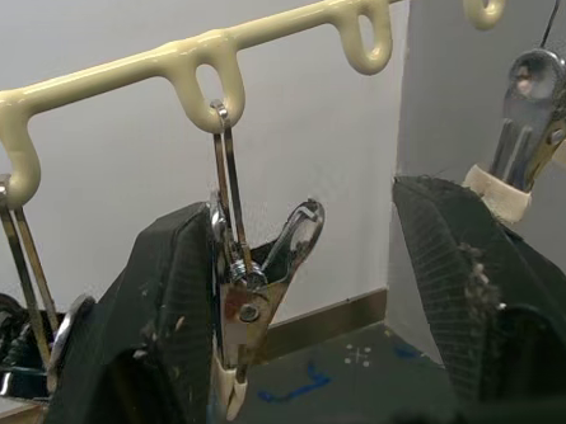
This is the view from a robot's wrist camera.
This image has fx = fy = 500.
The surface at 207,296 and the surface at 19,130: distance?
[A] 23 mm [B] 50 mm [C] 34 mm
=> B
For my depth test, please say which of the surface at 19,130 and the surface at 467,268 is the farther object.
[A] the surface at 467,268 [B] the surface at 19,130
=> B
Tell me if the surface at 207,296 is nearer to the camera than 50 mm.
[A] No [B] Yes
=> A
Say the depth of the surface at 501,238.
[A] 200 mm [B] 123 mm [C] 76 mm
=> C
